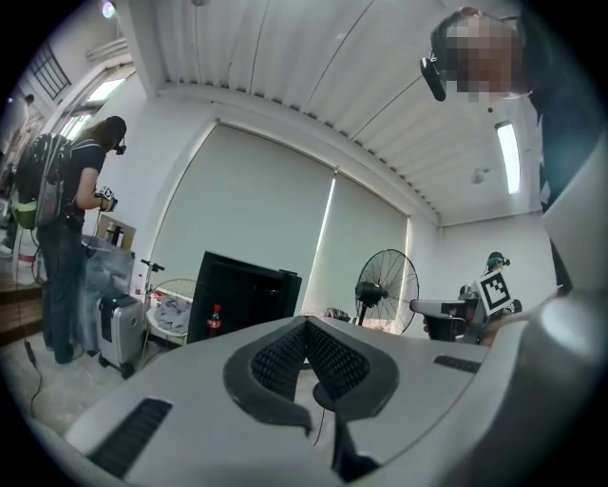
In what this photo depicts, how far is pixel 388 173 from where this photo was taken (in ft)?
6.343

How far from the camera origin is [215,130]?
1338mm

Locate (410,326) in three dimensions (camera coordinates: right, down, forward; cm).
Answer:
(187.9, 147.5, 200.8)

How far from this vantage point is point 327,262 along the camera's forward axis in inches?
68.63

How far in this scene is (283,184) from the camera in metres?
1.605

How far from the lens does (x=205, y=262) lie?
17.10 inches

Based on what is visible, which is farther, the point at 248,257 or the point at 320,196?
the point at 320,196

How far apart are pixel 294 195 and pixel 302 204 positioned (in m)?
0.145

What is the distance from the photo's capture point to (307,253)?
1664 mm

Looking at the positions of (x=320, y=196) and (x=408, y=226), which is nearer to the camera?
(x=320, y=196)

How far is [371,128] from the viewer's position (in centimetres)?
142.0

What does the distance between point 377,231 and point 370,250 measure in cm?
34.0

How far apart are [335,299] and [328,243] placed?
28.60 inches

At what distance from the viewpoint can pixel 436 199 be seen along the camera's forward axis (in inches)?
84.89

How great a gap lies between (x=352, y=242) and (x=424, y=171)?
1.650m

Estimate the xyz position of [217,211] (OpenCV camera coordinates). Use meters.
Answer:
(-0.909, -0.334, 1.329)

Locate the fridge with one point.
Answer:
(242, 296)

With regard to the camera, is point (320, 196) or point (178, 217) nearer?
point (178, 217)
